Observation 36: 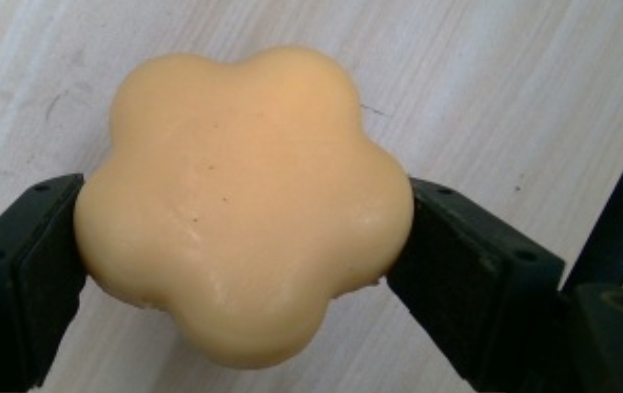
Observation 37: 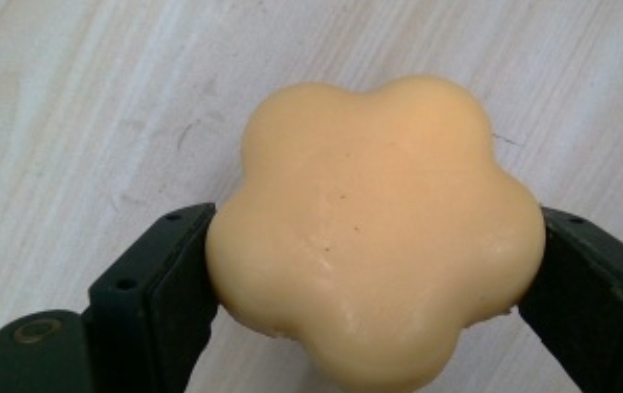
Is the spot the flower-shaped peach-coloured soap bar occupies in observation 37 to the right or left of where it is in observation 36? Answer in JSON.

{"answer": "right"}

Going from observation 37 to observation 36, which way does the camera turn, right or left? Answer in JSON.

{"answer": "right"}

